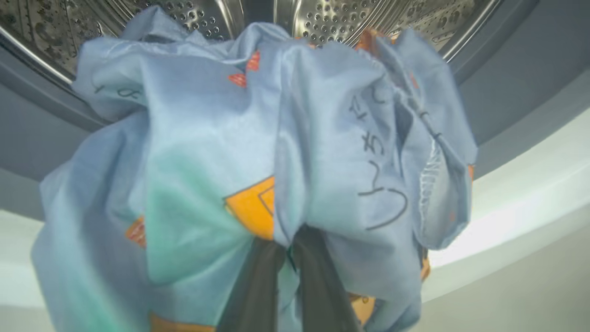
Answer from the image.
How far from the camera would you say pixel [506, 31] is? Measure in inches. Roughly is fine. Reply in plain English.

5 in, roughly.

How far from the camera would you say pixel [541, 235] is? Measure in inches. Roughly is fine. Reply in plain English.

6 in, roughly.

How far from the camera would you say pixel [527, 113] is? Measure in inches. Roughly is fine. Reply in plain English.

4 in, roughly.

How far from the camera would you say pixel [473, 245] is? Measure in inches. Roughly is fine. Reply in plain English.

7 in, roughly.

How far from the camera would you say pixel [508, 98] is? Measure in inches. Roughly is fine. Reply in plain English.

4 in, roughly.

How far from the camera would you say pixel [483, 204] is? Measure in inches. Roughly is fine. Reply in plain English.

6 in, roughly.

